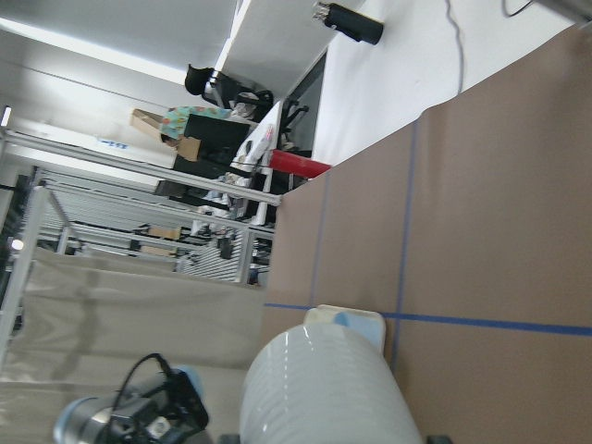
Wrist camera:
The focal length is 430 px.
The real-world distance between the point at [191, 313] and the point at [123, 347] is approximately 32 cm.
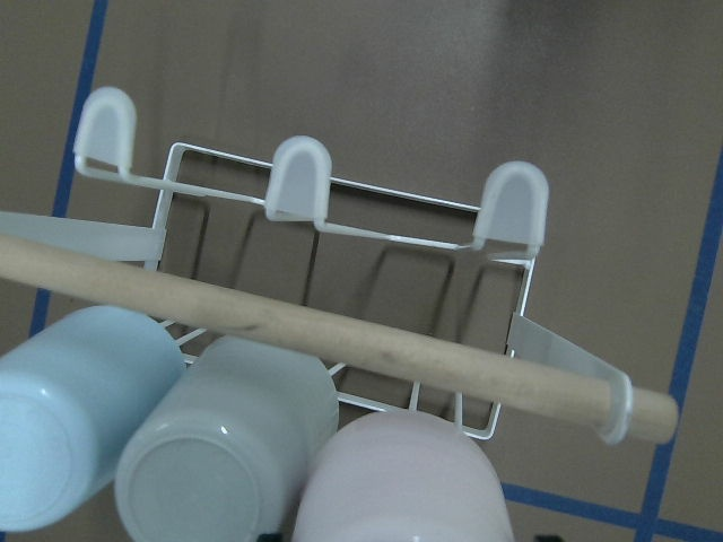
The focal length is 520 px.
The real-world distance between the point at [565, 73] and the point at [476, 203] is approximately 9 cm.
